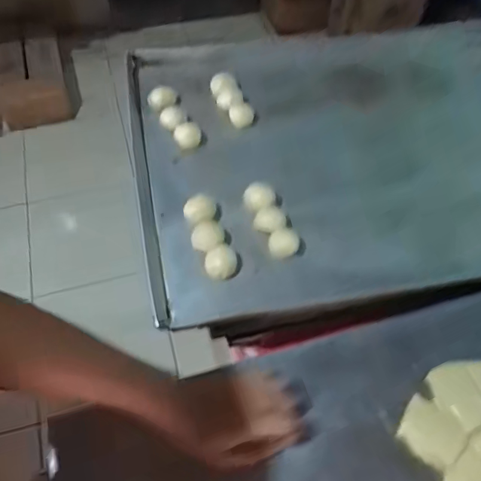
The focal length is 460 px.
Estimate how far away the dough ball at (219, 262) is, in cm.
55.0
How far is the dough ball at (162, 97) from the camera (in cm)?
68.2
